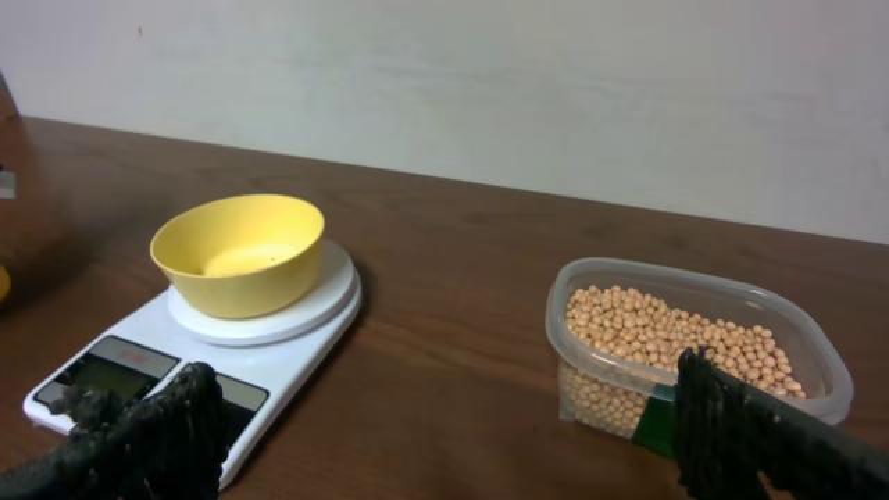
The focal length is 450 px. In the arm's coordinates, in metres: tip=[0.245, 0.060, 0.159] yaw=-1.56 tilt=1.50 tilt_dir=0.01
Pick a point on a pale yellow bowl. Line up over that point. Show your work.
Pale yellow bowl: at (239, 250)
Spot straight below the gripper: below the picture
Error right in the picture ≈ -0.164 m
Error up in the picture ≈ 0.255 m
Picture right, in the arm's axes = (cos(yaw), sin(yaw)) = (cos(-1.56), sin(-1.56)) = (0.011, -1.000)
Picture up, in the arm's axes = (-sin(yaw), cos(yaw)) = (1.000, 0.011)
Move = error right * picture right + error up * picture up = -0.164 * (0.011, -1.000) + 0.255 * (1.000, 0.011) = (0.253, 0.167) m
New position = tip + move = (0.245, 0.060) + (0.253, 0.167) = (0.498, 0.227) m
Distance to move = sqrt(0.253^2 + 0.167^2) = 0.303 m
Lined up before moving (within 0.02 m)? 0.303 >= 0.02, so no
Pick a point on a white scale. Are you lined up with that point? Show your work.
White scale: at (132, 382)
Spot straight below the gripper: below the picture
Error right in the picture ≈ -0.197 m
Error up in the picture ≈ 0.145 m
Picture right, in the arm's axes = (cos(yaw), sin(yaw)) = (cos(-1.56), sin(-1.56)) = (0.011, -1.000)
Picture up, in the arm's axes = (-sin(yaw), cos(yaw)) = (1.000, 0.011)
Move = error right * picture right + error up * picture up = -0.197 * (0.011, -1.000) + 0.145 * (1.000, 0.011) = (0.143, 0.199) m
New position = tip + move = (0.245, 0.060) + (0.143, 0.199) = (0.388, 0.259) m
Distance to move = sqrt(0.143^2 + 0.199^2) = 0.245 m
Lined up (within 0.02 m)? 0.245 >= 0.02, so no
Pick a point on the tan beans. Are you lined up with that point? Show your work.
Tan beans: at (667, 334)
Spot straight below the gripper: below the picture
Error right in the picture ≈ 0.143 m
Error up in the picture ≈ 0.155 m
Picture right, in the arm's axes = (cos(yaw), sin(yaw)) = (cos(-1.56), sin(-1.56)) = (0.011, -1.000)
Picture up, in the arm's axes = (-sin(yaw), cos(yaw)) = (1.000, 0.011)
Move = error right * picture right + error up * picture up = 0.143 * (0.011, -1.000) + 0.155 * (1.000, 0.011) = (0.157, -0.141) m
New position = tip + move = (0.245, 0.060) + (0.157, -0.141) = (0.402, -0.081) m
Distance to move = sqrt(0.157^2 + (-0.141)^2) = 0.211 m
Lined up (within 0.02 m)? 0.211 >= 0.02, so no
